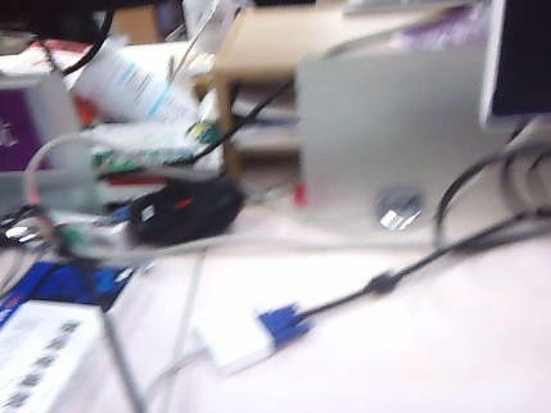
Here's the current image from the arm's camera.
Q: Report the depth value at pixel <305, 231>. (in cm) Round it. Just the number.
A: 56
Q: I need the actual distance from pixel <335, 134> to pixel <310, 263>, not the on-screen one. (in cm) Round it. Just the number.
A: 12
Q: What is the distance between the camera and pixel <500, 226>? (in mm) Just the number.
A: 515
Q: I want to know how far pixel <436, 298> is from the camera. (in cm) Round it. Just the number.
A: 47
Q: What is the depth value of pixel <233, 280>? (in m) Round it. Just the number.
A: 0.51
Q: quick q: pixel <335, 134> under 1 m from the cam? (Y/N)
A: Y.
